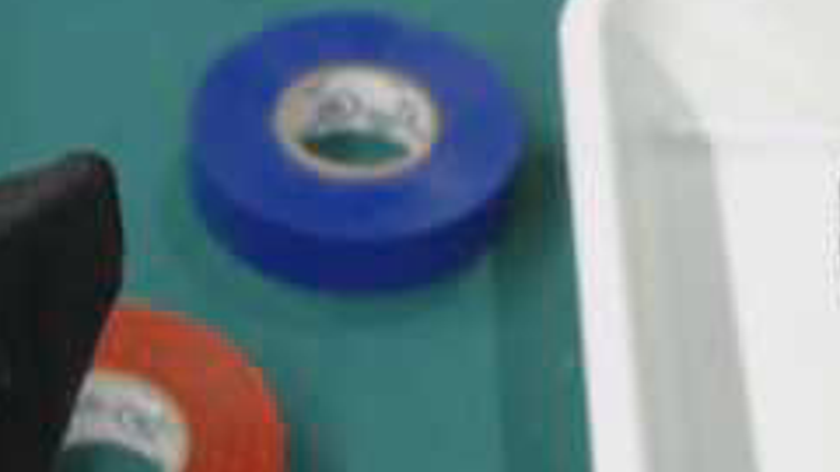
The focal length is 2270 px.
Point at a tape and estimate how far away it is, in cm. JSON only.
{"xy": [358, 138], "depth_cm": 51.8}
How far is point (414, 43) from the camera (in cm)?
51.8
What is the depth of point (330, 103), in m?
0.51
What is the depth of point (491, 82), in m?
0.51
